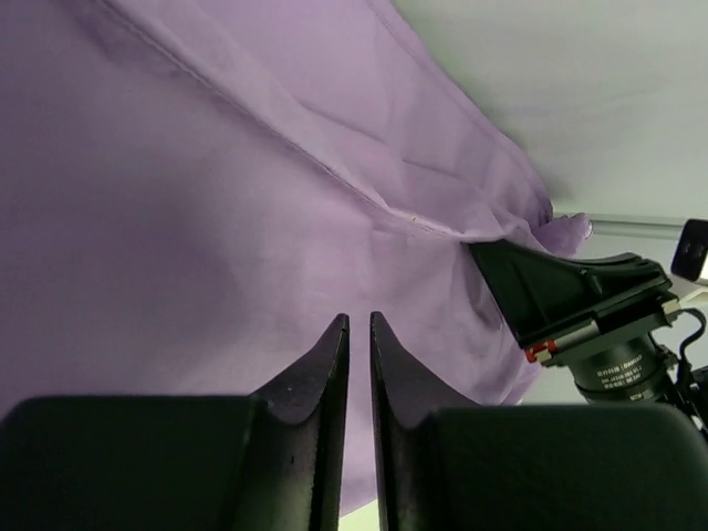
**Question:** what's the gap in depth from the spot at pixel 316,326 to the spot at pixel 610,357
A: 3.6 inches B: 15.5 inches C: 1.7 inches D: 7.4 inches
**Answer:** A

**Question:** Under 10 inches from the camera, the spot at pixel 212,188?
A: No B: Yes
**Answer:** B

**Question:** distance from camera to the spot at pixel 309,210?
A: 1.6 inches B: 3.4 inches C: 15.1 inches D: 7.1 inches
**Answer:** D

